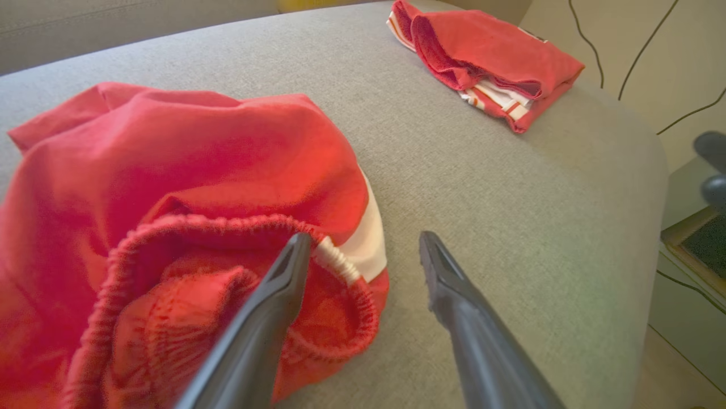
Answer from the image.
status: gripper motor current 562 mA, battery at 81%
- What distance is the gathered elastic waistband @ column 227, row 223 from the camera at in inches?
- 3.7 inches
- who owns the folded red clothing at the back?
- i can't tell who owns it from the photo.
- Quick one: depth of the spot at column 360, row 223 in inches?
- 5.5 inches
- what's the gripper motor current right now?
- the gripper motor current is 562 mA.
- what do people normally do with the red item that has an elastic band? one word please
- wear
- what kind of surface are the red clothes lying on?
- they're lying on a smooth grey surface that looks covered in fabric.
